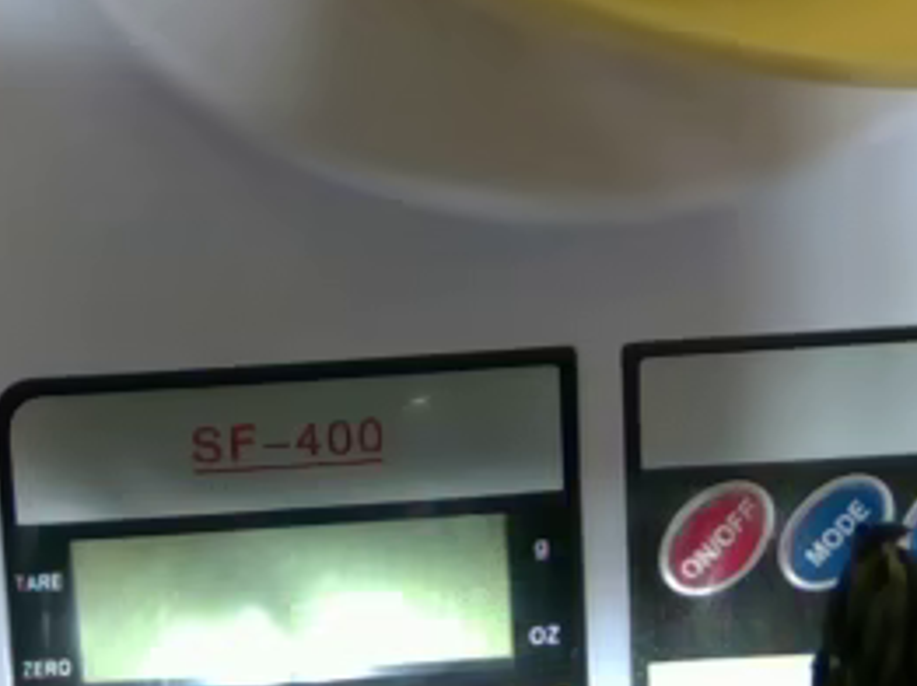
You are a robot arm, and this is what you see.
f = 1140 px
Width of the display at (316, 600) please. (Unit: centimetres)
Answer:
1.8 cm.
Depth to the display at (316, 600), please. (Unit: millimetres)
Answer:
134 mm.
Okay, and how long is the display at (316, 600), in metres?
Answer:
0.051 m.
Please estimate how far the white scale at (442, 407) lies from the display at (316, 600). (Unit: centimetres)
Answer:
2.7 cm.
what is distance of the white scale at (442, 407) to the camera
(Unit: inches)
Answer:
5.2 in.
